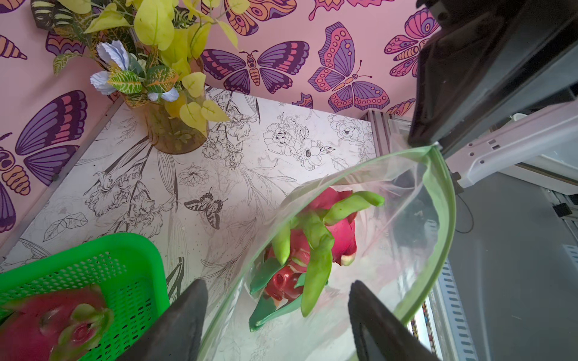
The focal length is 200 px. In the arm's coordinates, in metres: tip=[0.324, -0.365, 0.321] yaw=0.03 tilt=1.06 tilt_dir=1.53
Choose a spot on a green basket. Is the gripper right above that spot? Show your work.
Green basket: at (137, 265)
Spot straight below the gripper: (257, 313)
Error right in the image ~ -0.197 m
Error up in the image ~ 0.059 m
Image right, in the arm's axes = (cos(yaw), sin(yaw)) = (cos(0.03), sin(0.03)) = (1.000, 0.030)
Image up, in the arm's axes = (-sin(yaw), cos(yaw)) = (-0.030, 1.000)
Move = error right * image right + error up * image up = -0.197 * (1.000, 0.030) + 0.059 * (-0.030, 1.000) = (-0.199, 0.053) m
Goal = tip + move = (0.324, -0.365) + (-0.199, 0.053) = (0.125, -0.312) m
Length of the move = sqrt((-0.199)**2 + 0.053**2) = 0.206 m
Lined up (within 0.02 m)? 0.206 >= 0.02, so no
